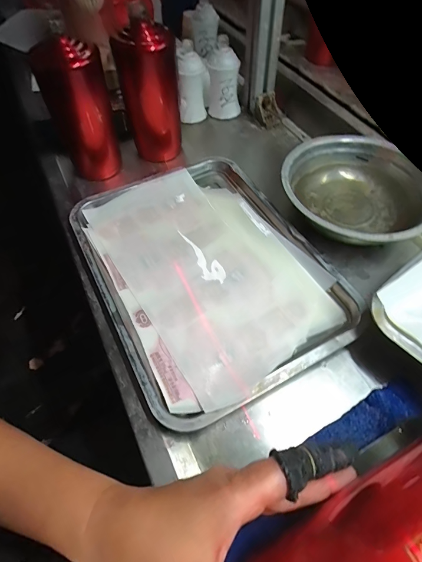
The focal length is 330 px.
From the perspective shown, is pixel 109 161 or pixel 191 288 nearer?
pixel 191 288

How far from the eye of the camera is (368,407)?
0.33 meters

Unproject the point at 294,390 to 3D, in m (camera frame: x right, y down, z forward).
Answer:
(0.084, 0.110, 0.336)

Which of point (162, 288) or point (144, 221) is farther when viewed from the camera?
point (144, 221)

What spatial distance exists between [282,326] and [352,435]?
0.407ft

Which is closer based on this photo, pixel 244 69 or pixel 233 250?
pixel 233 250

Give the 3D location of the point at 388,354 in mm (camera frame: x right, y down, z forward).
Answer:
(186, 78, 351)

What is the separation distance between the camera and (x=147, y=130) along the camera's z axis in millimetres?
536

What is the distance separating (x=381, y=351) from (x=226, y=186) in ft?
1.01

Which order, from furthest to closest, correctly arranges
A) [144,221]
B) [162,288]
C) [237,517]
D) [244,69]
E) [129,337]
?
[244,69]
[144,221]
[162,288]
[129,337]
[237,517]

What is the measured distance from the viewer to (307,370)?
1.137 ft

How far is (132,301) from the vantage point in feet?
1.29

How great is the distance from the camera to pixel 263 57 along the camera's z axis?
56.2cm

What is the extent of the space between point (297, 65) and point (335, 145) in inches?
11.69

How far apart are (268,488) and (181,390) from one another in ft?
0.49

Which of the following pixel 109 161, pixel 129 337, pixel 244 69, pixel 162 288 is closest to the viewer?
pixel 129 337

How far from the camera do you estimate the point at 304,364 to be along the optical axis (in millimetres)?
334

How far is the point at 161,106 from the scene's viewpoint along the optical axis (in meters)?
0.51

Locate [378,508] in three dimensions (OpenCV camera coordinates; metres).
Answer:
(0.097, 0.132, 0.194)

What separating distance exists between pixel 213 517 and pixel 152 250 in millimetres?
309

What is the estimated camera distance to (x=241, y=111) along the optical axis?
65.0 centimetres

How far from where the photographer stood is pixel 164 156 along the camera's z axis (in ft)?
1.86

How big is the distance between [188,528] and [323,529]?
85 millimetres
